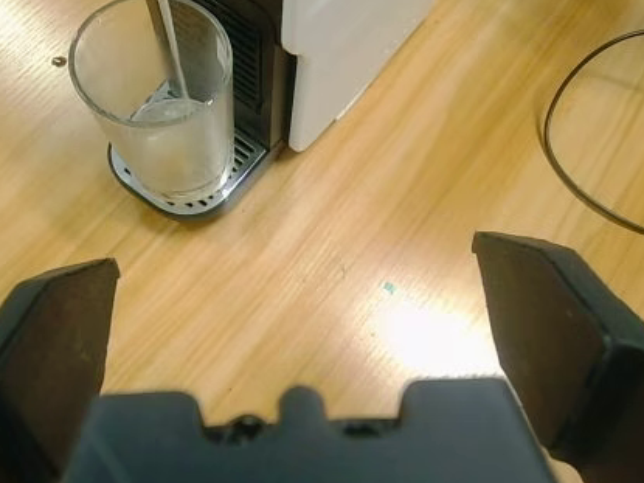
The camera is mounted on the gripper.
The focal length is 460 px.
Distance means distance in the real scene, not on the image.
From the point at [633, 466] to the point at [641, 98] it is 0.408 meters.
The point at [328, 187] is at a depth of 0.325 meters.
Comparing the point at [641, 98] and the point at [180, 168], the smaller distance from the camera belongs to the point at [180, 168].
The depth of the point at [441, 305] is 0.305 meters.
